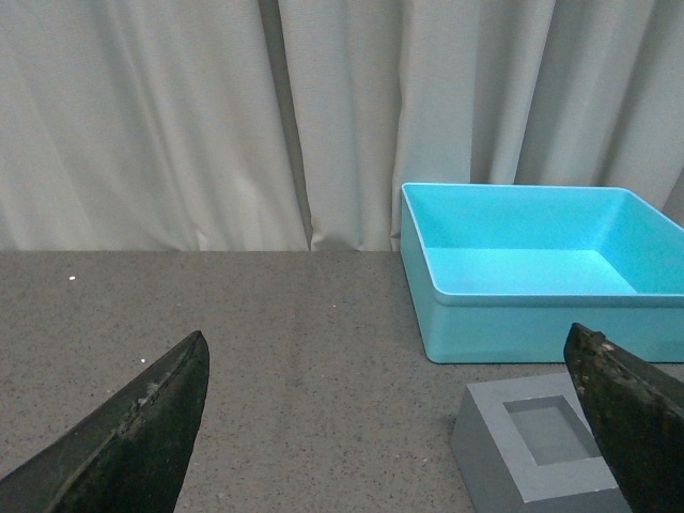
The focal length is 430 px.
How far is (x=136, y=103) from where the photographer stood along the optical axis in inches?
20.23

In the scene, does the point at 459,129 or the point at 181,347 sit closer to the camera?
the point at 181,347

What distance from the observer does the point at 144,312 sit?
510 mm

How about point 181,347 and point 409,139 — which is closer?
point 181,347

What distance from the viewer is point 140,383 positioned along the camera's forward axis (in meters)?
0.078

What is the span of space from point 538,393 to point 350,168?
349 mm

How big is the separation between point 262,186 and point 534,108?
1.228 feet

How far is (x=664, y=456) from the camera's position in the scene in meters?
0.073

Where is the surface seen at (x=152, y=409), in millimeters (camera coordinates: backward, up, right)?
(-73, -25, -32)

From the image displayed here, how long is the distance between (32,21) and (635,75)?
727mm

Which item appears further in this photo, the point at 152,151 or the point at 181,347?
the point at 152,151

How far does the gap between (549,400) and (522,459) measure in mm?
65

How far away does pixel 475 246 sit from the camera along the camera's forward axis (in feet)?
2.095

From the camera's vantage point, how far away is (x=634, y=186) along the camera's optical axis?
2.020ft

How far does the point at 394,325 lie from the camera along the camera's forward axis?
50.2 centimetres

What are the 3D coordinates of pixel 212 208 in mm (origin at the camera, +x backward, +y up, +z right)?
(-596, 76, -181)

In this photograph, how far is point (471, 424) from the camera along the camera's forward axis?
0.325m
